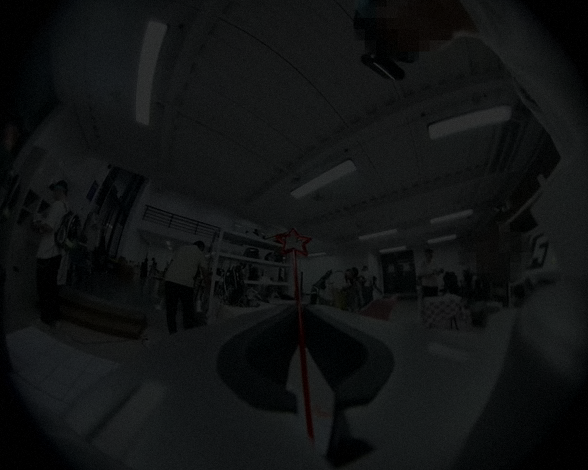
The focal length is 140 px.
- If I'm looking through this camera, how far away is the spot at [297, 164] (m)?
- around 2.12 m
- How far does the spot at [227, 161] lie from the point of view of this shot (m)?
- around 2.19 m
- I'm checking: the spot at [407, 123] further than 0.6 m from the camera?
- yes
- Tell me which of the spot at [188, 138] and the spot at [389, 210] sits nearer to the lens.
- the spot at [188, 138]
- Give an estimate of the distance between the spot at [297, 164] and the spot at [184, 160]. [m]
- around 2.08 m
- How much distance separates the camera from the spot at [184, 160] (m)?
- around 2.05 m
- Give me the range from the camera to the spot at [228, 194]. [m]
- around 3.08 m
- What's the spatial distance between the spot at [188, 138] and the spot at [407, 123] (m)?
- around 3.12 m
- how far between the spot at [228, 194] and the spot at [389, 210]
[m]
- around 4.18 m
